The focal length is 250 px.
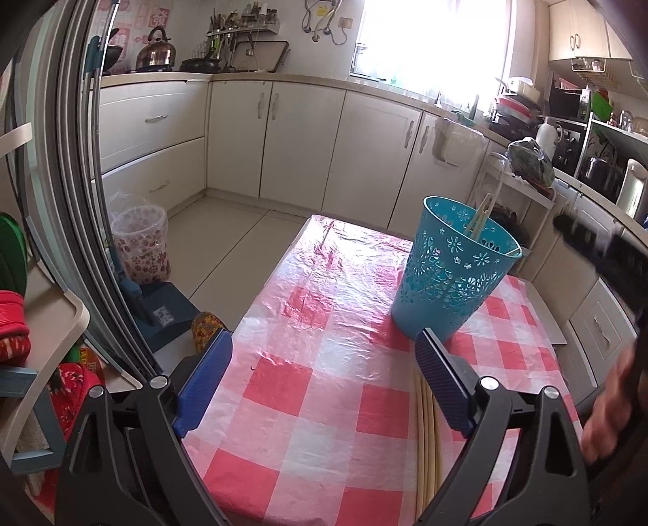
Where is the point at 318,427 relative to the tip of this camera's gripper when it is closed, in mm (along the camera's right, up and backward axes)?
(-3, -115, -61)

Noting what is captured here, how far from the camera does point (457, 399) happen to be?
6.8 centimetres

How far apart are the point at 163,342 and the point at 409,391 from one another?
0.702m

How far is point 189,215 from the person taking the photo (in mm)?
1243

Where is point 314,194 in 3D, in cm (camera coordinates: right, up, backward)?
(-4.0, 37.3, -130.6)

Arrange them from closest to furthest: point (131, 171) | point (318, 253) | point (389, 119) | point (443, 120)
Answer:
point (318, 253) → point (131, 171) → point (443, 120) → point (389, 119)

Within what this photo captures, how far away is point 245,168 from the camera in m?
1.286

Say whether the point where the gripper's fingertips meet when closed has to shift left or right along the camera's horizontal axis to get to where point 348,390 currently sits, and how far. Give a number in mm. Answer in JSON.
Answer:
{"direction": "right", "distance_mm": 27}

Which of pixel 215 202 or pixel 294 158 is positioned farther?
pixel 215 202

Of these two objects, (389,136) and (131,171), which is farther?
(389,136)

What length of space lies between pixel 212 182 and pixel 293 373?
4.731 ft

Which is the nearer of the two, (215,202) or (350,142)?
(350,142)

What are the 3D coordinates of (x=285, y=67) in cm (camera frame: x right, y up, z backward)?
(-25.3, 135.1, -131.4)

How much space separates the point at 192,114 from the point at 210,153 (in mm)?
295

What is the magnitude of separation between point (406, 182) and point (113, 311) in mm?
1265

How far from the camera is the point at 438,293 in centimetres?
24.9

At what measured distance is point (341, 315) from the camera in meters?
0.312

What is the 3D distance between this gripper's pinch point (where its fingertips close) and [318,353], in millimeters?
144

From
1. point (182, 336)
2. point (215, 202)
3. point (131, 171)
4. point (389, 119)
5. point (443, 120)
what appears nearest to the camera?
point (182, 336)

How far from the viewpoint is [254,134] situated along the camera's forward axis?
3.816ft

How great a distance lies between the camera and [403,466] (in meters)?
0.165

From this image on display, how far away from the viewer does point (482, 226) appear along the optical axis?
0.281m

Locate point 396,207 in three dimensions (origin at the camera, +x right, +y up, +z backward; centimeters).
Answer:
(38.9, 29.4, -125.4)

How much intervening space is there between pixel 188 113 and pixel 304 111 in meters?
0.600

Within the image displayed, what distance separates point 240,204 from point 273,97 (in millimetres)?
669

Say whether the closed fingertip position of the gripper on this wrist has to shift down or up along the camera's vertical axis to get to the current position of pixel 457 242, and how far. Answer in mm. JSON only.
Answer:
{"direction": "up", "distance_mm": 54}

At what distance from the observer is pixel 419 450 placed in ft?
0.586
